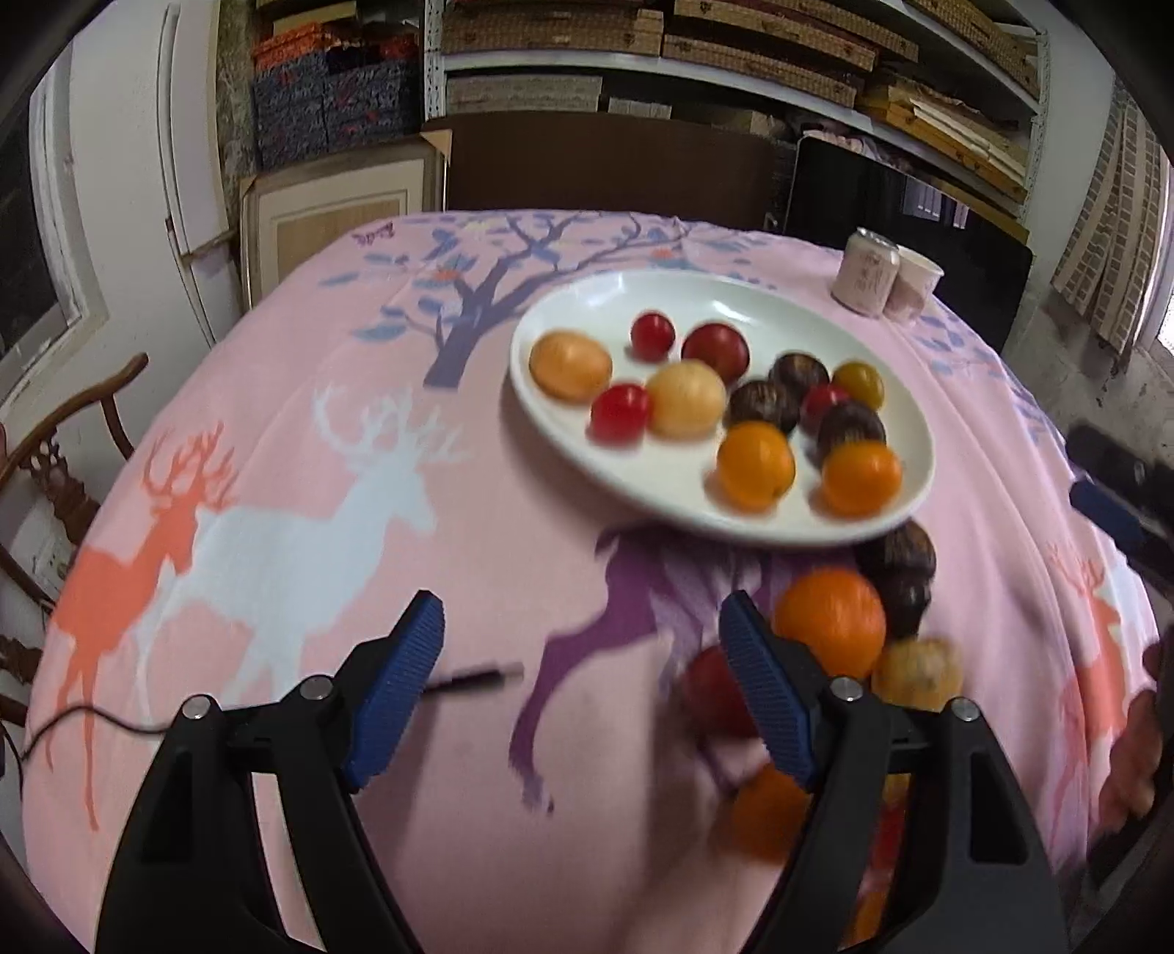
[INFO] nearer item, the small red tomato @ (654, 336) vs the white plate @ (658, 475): white plate
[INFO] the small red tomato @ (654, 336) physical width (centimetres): 2.8
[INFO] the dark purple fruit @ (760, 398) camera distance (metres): 0.221
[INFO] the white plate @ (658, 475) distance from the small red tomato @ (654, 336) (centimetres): 9.9
